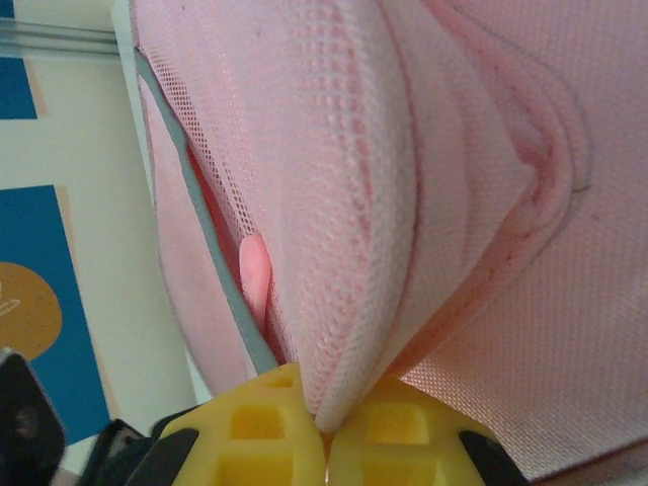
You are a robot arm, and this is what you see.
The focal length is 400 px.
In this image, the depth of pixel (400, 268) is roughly 6 centimetres.
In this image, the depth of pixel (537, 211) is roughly 8 centimetres.
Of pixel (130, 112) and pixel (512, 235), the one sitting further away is pixel (130, 112).
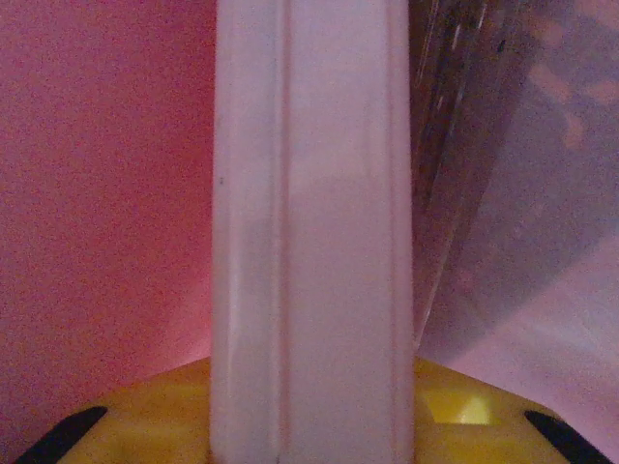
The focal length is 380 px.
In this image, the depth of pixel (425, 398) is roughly 7 centimetres.
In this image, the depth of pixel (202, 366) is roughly 8 centimetres.
